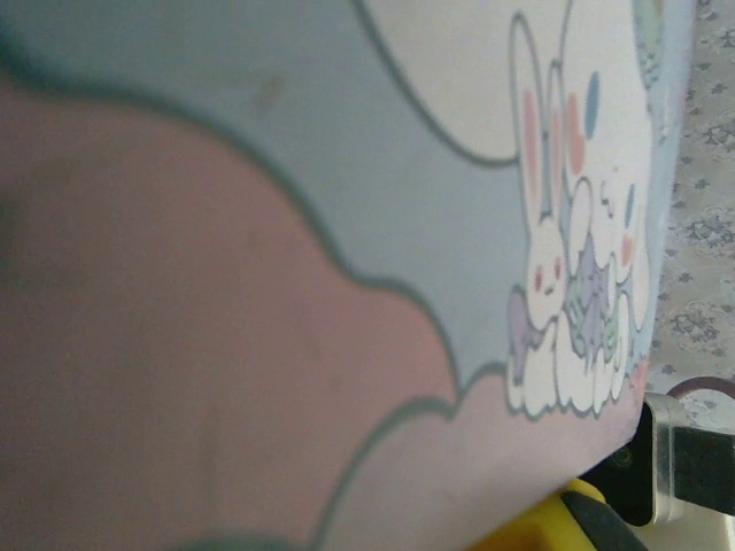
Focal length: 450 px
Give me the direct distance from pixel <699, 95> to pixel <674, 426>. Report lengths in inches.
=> About 22.5 inches, straight-line.
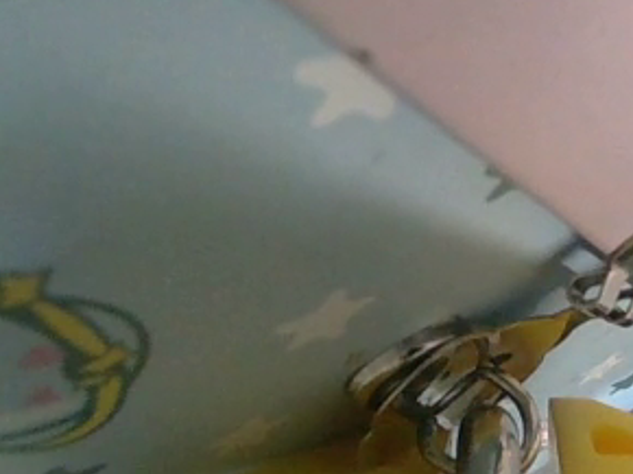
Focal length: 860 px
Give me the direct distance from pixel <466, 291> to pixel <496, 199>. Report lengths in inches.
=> About 0.5 inches, straight-line.
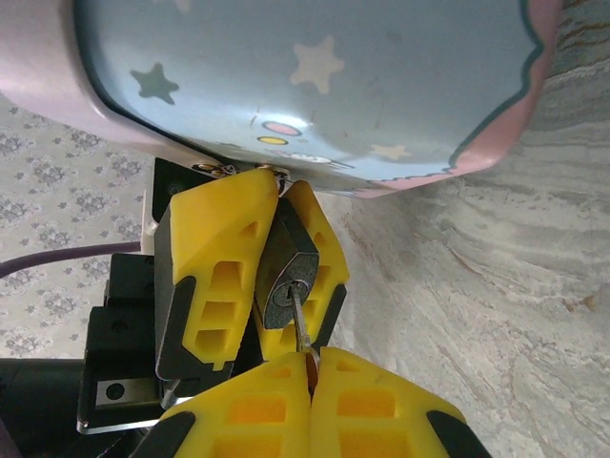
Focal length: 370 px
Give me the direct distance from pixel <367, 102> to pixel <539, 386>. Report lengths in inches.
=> About 5.1 inches, straight-line.
